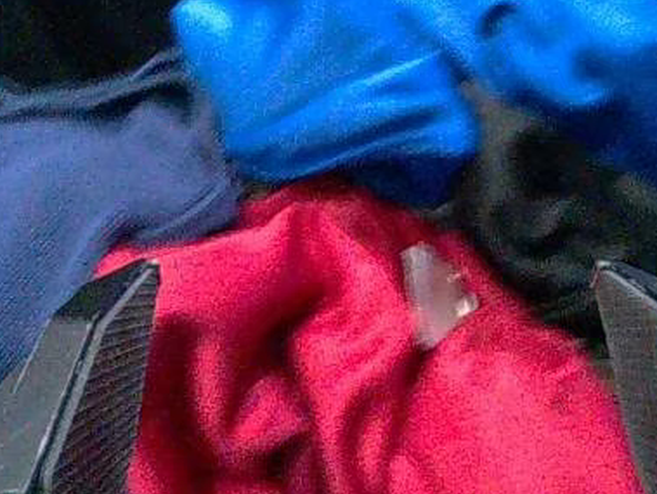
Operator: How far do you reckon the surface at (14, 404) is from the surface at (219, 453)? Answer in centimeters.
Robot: 8.2
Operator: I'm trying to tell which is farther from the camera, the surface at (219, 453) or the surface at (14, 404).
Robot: surface at (219, 453)
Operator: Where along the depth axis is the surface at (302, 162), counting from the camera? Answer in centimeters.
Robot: 18.3
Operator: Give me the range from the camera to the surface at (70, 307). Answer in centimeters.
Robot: 8.8
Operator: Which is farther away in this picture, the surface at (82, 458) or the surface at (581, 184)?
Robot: surface at (581, 184)
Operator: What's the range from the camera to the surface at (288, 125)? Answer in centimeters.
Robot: 17.8
